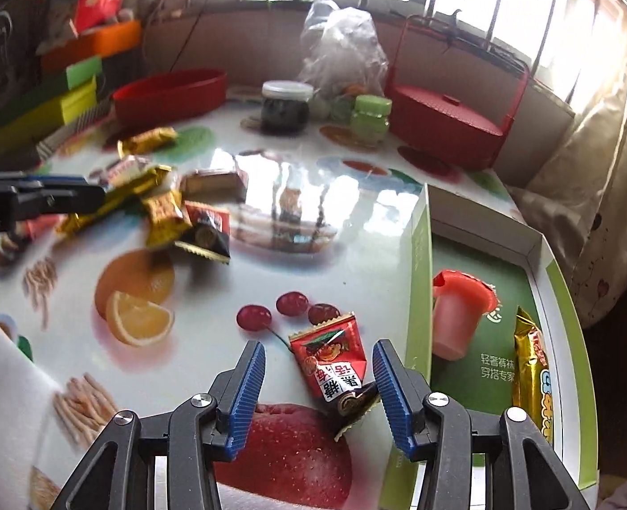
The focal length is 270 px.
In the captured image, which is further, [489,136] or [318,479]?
[489,136]

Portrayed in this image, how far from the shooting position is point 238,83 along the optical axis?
54.4 centimetres

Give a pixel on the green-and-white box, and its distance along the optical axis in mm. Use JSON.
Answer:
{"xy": [420, 285], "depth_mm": 166}

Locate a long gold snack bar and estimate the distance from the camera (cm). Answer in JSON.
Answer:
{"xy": [534, 374], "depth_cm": 12.1}

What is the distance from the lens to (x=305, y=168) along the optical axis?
0.931 feet

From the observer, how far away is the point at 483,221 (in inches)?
9.17

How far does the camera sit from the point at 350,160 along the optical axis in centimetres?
31.1

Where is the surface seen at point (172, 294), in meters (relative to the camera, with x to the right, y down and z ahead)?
(-0.092, 0.024, 0.160)

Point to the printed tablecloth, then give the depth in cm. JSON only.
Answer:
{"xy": [318, 222], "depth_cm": 22.3}

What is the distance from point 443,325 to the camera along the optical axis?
5.43 inches

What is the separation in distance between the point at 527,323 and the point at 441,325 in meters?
0.085

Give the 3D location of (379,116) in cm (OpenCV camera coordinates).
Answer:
(8.7, -18.8, 32.9)

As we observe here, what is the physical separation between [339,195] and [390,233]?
6.3 centimetres

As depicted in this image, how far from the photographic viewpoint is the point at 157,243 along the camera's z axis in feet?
0.562

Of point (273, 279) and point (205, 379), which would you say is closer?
point (205, 379)

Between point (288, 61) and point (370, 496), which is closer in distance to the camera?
point (370, 496)

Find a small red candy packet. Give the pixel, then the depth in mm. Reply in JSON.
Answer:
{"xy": [333, 363], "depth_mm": 131}

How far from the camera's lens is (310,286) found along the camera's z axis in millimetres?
179

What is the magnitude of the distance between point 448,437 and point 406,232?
195 millimetres

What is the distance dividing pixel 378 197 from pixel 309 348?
17.6 cm

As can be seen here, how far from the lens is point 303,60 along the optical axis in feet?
1.324

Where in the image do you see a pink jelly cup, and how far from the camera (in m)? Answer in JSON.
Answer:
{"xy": [456, 316], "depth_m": 0.139}
